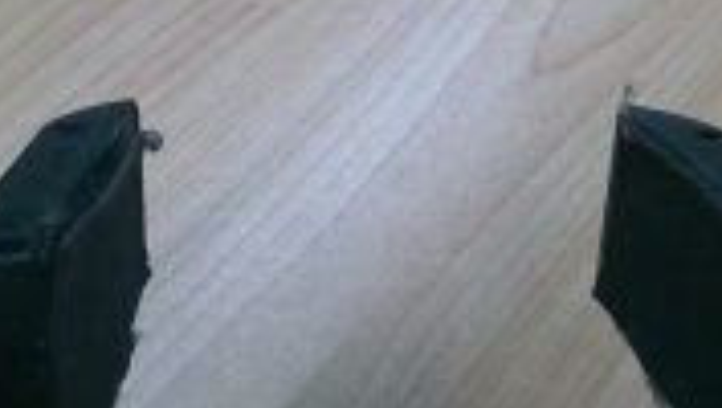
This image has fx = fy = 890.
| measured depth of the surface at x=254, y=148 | 15.4 cm. |
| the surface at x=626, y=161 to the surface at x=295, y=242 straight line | 6.4 cm. |
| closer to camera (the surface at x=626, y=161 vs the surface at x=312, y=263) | The surface at x=626, y=161. |
